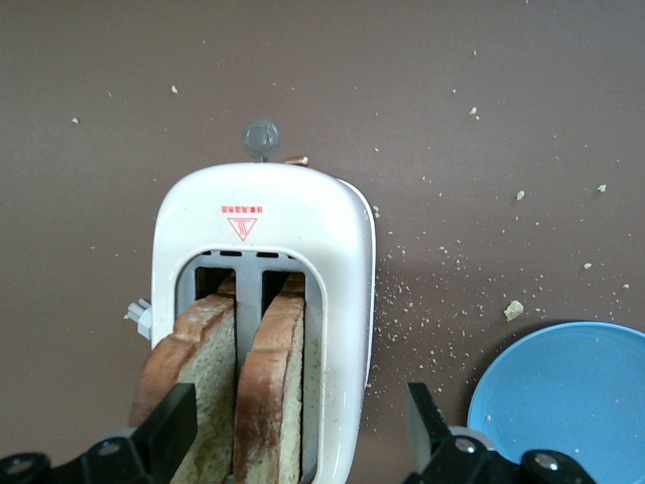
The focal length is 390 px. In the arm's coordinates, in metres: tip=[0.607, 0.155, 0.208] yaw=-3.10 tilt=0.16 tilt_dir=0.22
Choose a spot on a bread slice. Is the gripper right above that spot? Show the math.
Bread slice: pixel (269, 385)
Spot straight below the gripper: (322, 345)
Error right in the picture ≈ -0.011 m
Error up in the picture ≈ 0.006 m, after correcting for the viewing angle (in raw pixels, the point is below the landing spot)
Picture right, in the arm's axes = (cos(yaw), sin(yaw)) = (cos(-3.10), sin(-3.10)) = (-0.999, -0.042)
Picture up, in the arm's axes = (-sin(yaw), cos(yaw)) = (0.042, -0.999)
Move = error right × picture right + error up × picture up = -0.011 × (-0.999, -0.042) + 0.006 × (0.042, -0.999) = (0.011, -0.006) m
New position = tip + move = (0.607, 0.155) + (0.011, -0.006) = (0.618, 0.149) m
Distance to move = √(0.011² + (-0.006)²) = 0.013 m
Lined up (within 0.02 m)? 0.013 < 0.02, so yes
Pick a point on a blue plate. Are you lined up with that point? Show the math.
Blue plate: pixel (562, 392)
Spot straight below the gripper: (322, 345)
Error right in the picture ≈ 0.194 m
Error up in the picture ≈ -0.097 m
Picture right, in the arm's axes = (cos(yaw), sin(yaw)) = (cos(-3.10), sin(-3.10)) = (-0.999, -0.042)
Picture up, in the arm's axes = (-sin(yaw), cos(yaw)) = (0.042, -0.999)
Move = error right × picture right + error up × picture up = 0.194 × (-0.999, -0.042) + (-0.097) × (0.042, -0.999) = (-0.198, 0.089) m
New position = tip + move = (0.607, 0.155) + (-0.198, 0.089) = (0.409, 0.244) m
Distance to move = √((-0.198)² + 0.089²) = 0.217 m
Lined up (within 0.02 m)? 0.217 ≥ 0.02, so no
